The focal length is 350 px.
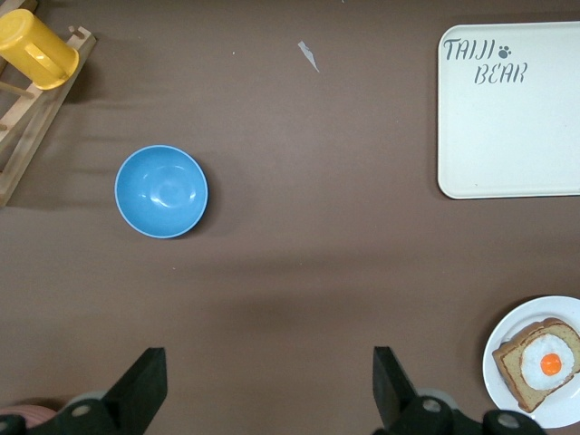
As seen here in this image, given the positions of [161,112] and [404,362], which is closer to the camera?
[161,112]

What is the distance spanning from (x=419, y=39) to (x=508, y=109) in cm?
17.9

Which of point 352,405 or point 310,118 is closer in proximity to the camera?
point 310,118

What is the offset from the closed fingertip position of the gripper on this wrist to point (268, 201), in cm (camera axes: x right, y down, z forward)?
(-2.8, -9.4, 39.4)

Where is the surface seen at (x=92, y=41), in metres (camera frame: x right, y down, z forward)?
(-0.304, -0.274, 0.528)

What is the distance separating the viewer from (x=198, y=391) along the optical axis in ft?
1.916

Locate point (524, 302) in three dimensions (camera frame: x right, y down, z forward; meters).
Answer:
(0.383, 0.134, 0.576)

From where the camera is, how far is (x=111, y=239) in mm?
562

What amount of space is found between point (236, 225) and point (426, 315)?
345 millimetres

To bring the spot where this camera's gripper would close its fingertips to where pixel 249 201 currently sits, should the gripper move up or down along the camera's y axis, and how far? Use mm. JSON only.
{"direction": "up", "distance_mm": 94}

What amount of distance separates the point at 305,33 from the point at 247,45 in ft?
0.300

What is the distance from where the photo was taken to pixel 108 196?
0.556 m

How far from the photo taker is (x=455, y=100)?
1.796ft

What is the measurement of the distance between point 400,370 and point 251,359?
498mm

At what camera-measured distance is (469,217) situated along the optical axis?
22.17 inches

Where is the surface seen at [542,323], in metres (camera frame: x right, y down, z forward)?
(0.400, 0.164, 0.558)

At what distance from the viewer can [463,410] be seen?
590 millimetres

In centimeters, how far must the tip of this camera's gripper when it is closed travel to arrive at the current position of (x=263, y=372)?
45.9

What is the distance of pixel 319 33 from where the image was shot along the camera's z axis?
53.7 centimetres

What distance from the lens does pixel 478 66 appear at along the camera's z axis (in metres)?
0.543

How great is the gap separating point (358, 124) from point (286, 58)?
0.494 ft

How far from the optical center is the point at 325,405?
0.587 metres

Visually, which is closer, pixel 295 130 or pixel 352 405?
pixel 295 130

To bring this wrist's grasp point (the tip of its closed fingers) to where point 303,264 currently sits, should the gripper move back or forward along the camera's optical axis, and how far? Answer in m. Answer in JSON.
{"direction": "forward", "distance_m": 0.403}

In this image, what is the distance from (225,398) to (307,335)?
176mm
